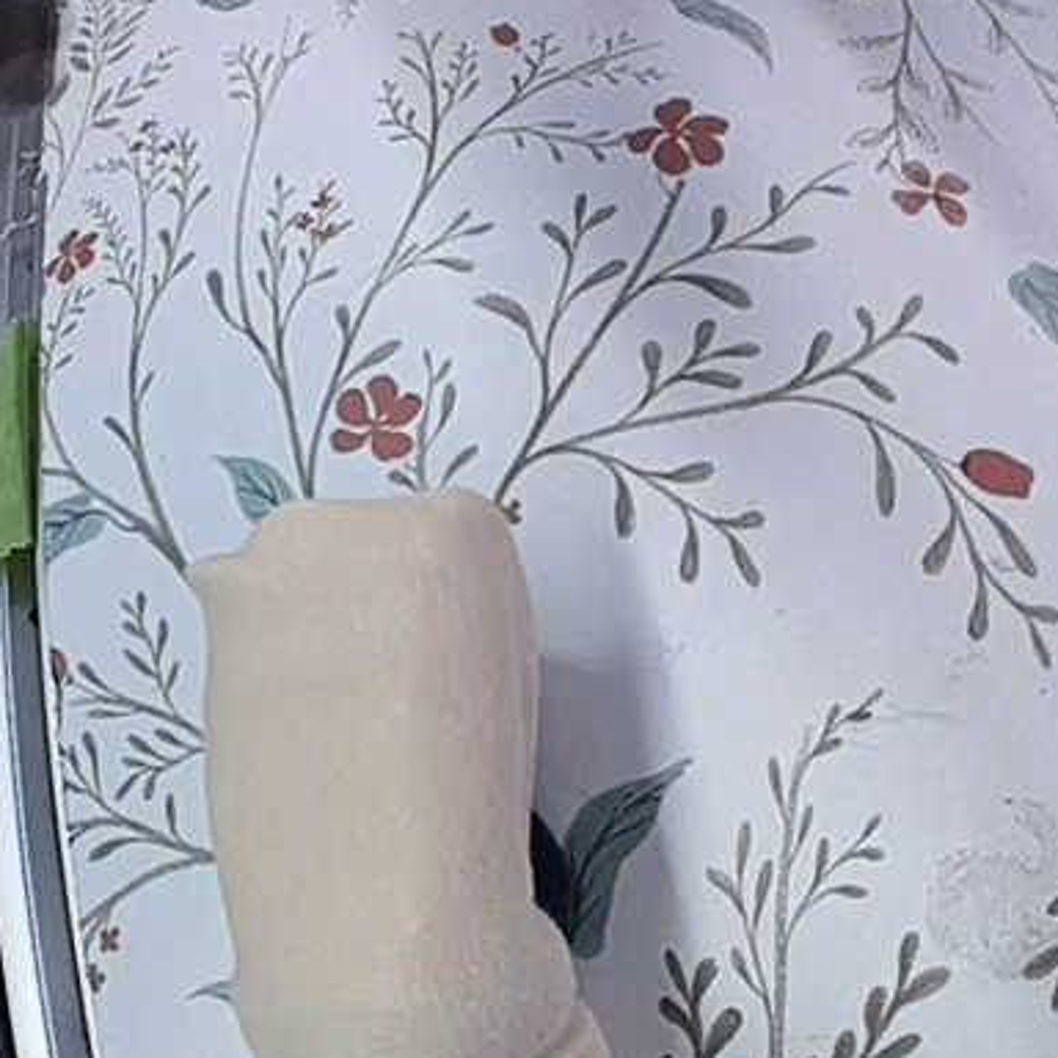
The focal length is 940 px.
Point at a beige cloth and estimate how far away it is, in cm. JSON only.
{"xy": [403, 971], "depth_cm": 8.4}
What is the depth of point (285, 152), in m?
0.175
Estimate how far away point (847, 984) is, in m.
0.103
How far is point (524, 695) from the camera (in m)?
0.105
